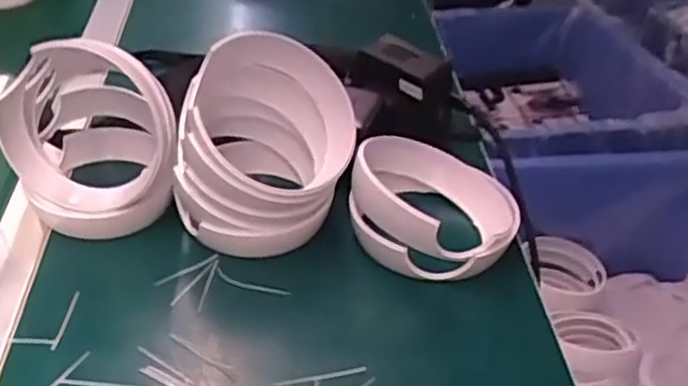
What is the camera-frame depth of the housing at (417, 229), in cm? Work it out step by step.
Edges: (349, 208), (519, 208)
Real size across the line of sight: about 12.0 cm
Size in the image = 519 - 349 = 170 px
Focal length: about 700 px
Depth = focal length * real size / size in the image = 700 * 12.0 / 170 = 49.4 cm
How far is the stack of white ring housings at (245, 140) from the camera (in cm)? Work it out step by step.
Edges: (265, 30), (265, 258)
Real size across the line of sight: about 16.0 cm
Size in the image = 258 - 30 = 228 px
Depth = focal length * real size / size in the image = 700 * 16.0 / 228 = 49.1 cm
